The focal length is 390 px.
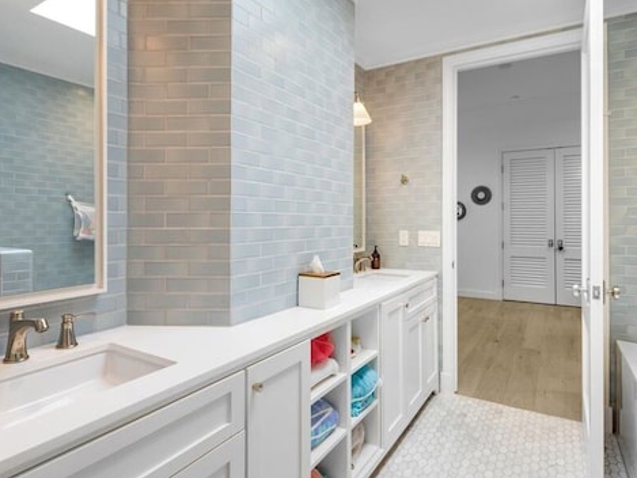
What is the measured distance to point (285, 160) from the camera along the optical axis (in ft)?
5.56

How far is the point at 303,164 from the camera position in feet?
5.95

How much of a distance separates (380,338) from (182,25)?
1.62 m

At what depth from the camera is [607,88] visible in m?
2.39

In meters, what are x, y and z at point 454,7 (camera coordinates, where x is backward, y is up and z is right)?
(-2.31, 1.40, 0.82)

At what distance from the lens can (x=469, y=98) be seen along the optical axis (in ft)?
16.8

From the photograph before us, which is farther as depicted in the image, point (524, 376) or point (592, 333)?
point (524, 376)

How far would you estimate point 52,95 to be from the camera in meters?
1.20

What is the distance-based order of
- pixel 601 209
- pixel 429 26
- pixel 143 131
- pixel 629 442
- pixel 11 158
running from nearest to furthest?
pixel 11 158
pixel 143 131
pixel 601 209
pixel 629 442
pixel 429 26

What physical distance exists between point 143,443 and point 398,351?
1509 millimetres

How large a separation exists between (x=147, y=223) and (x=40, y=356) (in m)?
0.53

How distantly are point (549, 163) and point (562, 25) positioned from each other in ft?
10.9

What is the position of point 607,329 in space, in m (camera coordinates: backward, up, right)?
(-2.45, -0.55, 1.76)

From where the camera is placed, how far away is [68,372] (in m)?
1.13

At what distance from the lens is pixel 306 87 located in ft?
5.96

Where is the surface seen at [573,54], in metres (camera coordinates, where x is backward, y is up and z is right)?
(-3.66, 1.74, 2.40)

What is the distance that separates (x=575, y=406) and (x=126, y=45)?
327cm

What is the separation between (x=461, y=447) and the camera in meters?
2.22

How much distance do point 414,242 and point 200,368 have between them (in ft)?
7.17

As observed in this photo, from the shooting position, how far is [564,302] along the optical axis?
17.6 ft

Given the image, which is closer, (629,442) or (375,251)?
(629,442)

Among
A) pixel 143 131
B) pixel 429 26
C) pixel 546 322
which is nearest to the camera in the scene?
pixel 143 131

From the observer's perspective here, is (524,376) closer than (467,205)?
Yes
